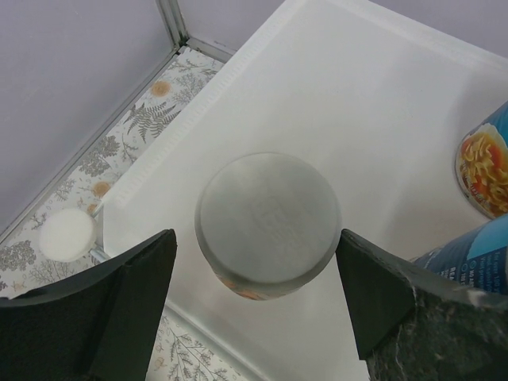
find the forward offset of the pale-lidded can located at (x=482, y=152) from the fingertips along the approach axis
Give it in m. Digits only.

0.064

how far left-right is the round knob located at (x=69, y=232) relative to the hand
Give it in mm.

122 to the left

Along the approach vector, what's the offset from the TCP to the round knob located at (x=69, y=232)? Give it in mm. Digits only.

28

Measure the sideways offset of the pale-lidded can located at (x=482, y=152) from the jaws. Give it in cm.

14.4 to the right

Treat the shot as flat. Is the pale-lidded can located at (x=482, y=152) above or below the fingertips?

above

